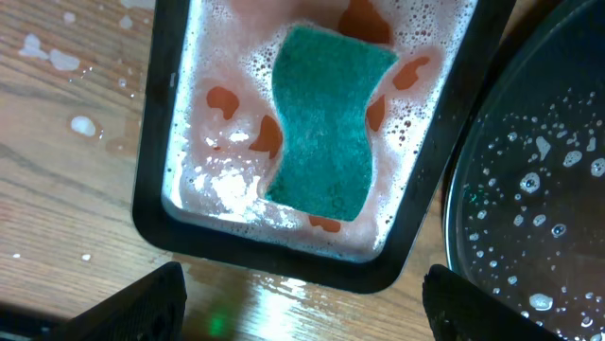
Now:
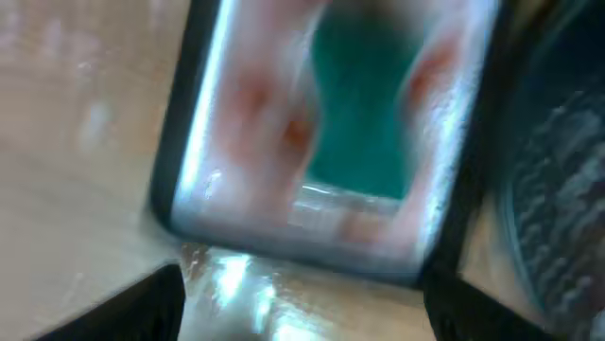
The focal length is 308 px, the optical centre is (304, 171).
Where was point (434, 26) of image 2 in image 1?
[399, 53]
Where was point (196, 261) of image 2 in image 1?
hidden
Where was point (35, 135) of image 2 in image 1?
[32, 143]
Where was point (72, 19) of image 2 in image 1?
[49, 36]
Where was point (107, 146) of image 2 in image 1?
[96, 154]
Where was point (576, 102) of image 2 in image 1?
[531, 132]
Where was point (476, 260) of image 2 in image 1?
[421, 260]
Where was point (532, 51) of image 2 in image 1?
[494, 83]
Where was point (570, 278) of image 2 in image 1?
[499, 280]
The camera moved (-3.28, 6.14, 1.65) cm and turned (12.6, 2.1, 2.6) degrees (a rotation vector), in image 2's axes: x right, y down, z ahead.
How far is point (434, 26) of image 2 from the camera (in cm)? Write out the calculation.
Match in image 1: (399, 53)
Lens distortion: small
Corrected for the turn = (399, 53) rotated by (-12.6, -2.1, -2.6) degrees = (378, 123)
Parallax in y = 123 − 26 = 97 px
Pixels from centre = 123 − 171 = -48 px
Depth = (focal length × move down − pixels from centre × move ahead) ÷ parallax = (308 × 6.14 − (-48) × 1.65) ÷ 97 = (1891.12 − (-79.2)) ÷ 97 = 1970.32 ÷ 97 = 20.3 cm
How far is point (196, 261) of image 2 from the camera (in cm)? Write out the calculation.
Match in image 1: hidden, so can't triangulate
Estimated depth ≈ 21.4 cm
